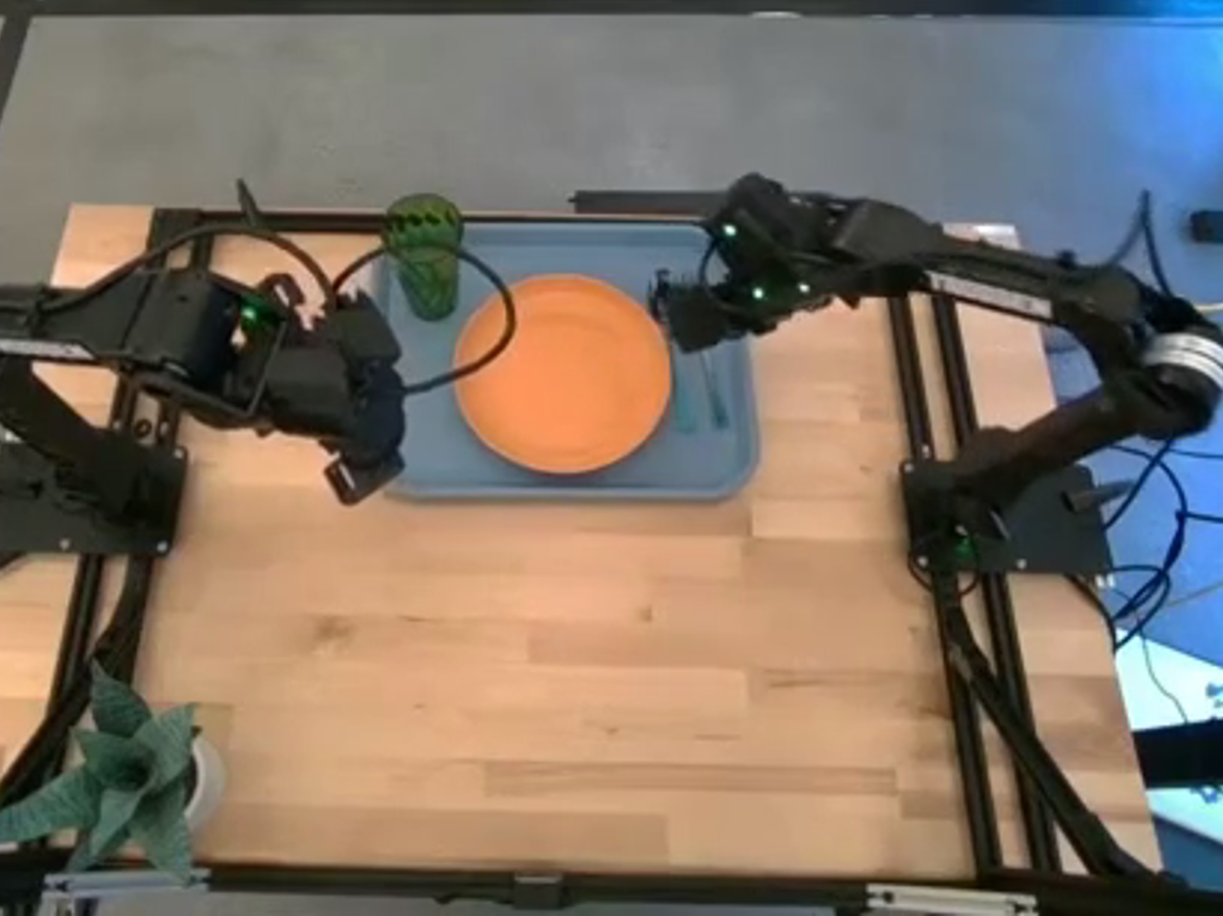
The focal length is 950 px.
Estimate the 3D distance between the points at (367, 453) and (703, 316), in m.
0.38
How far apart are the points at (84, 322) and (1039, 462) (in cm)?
78.8
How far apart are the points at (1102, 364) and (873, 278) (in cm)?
17.6
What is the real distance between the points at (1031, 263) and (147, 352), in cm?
62.5
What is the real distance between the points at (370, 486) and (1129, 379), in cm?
55.1
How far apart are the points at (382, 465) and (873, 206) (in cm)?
45.5
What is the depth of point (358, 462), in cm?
68.8
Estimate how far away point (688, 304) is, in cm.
91.3
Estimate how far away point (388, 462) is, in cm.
68.4
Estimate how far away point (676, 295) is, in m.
0.92
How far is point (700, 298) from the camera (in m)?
0.92
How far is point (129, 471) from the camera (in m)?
0.92
